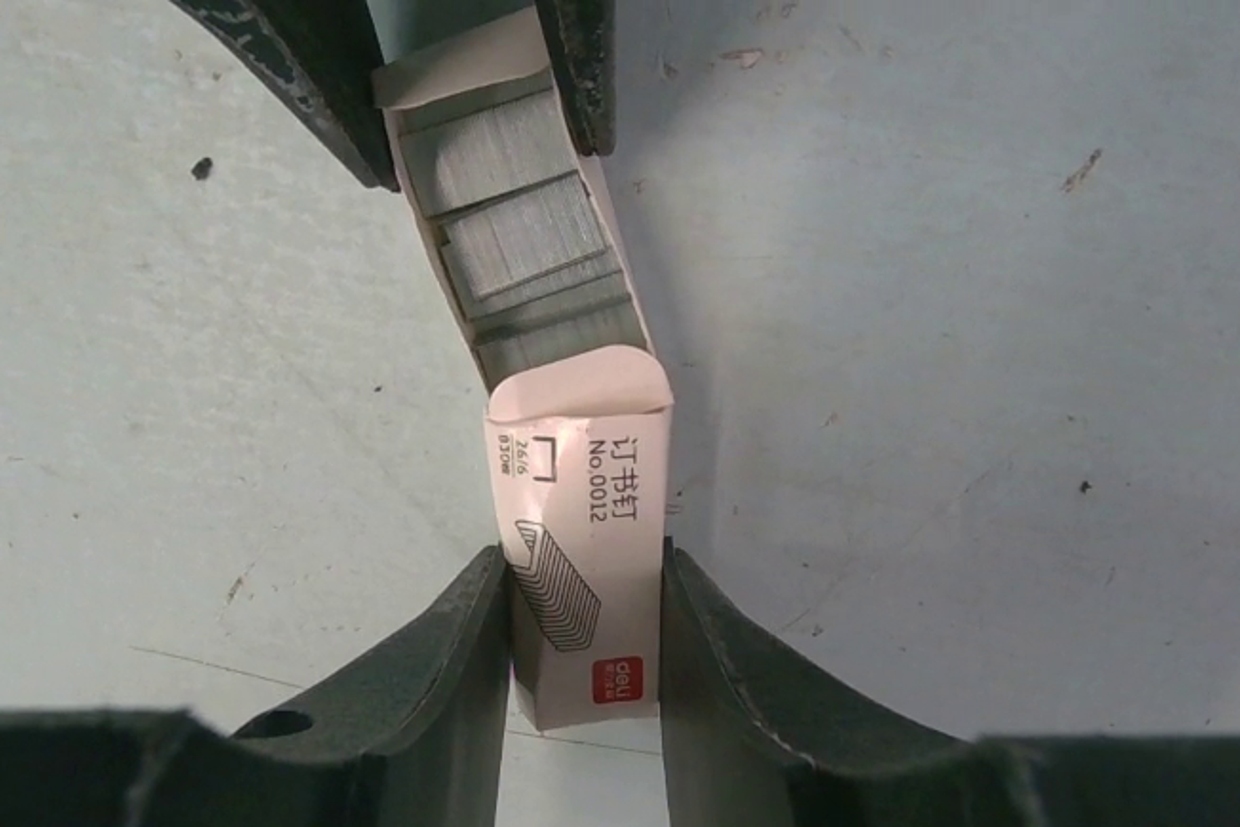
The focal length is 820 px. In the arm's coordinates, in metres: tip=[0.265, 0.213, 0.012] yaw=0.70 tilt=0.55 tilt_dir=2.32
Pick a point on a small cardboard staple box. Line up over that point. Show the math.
Small cardboard staple box: pixel (508, 198)
Spot straight below the gripper: (581, 549)
Offset right in the image ~ -0.010 m
Offset up in the image ~ 0.061 m
Image right, in the arm's axes = (cos(yaw), sin(yaw)) = (cos(0.70), sin(0.70)) = (0.765, 0.644)
Image up, in the arm's axes = (-sin(yaw), cos(yaw)) = (-0.644, 0.765)
Move = offset right * image right + offset up * image up = -0.010 * (0.765, 0.644) + 0.061 * (-0.644, 0.765) = (-0.047, 0.040) m
Target = tip + move = (0.265, 0.213) + (-0.047, 0.040) = (0.218, 0.253) m
Length of the move = sqrt((-0.047)**2 + 0.040**2) = 0.062 m
Lined up to begin with (within 0.02 m)? 0.062 >= 0.02, so no
